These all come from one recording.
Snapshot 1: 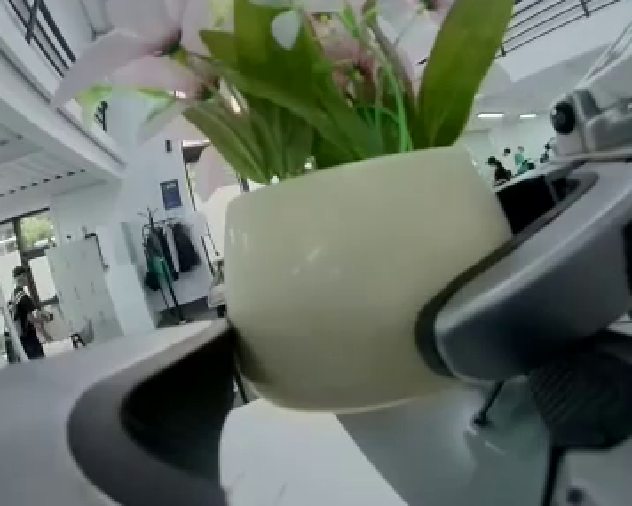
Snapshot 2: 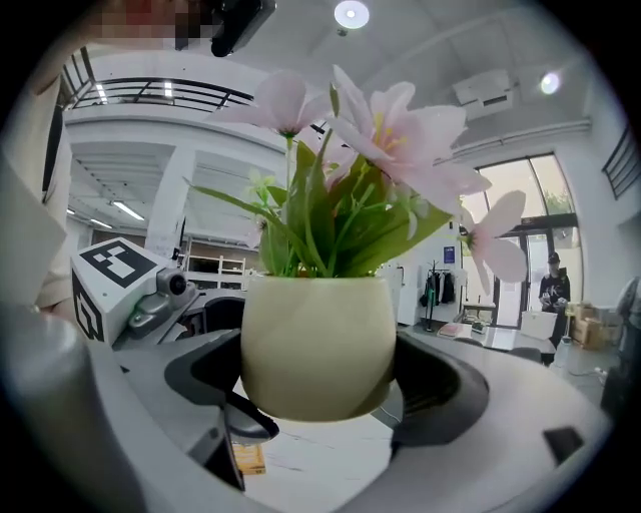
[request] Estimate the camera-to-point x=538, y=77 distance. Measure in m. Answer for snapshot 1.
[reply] 2.68 m
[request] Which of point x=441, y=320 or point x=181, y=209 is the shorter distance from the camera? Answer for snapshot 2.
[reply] point x=181, y=209
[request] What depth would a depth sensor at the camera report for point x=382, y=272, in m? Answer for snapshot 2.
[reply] 4.59 m
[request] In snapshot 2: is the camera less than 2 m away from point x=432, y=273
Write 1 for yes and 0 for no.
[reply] 0
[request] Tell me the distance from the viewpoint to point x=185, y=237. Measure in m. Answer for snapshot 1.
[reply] 4.54 m
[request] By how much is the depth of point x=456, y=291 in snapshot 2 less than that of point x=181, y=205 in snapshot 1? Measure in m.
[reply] 1.62 m
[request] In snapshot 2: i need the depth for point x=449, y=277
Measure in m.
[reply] 3.20 m
